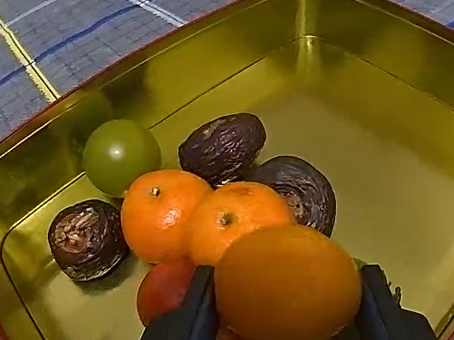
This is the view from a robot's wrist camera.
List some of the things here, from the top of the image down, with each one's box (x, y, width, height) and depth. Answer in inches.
- dark brown dried fruit: [178, 113, 88, 74], 6.9 in
- green round fruit: [83, 119, 78, 78], 6.7 in
- dark brown dried fruit: [248, 156, 88, 80], 6.1 in
- dark brown dried fruit: [48, 199, 81, 83], 6.1 in
- red round fruit: [137, 259, 58, 67], 5.2 in

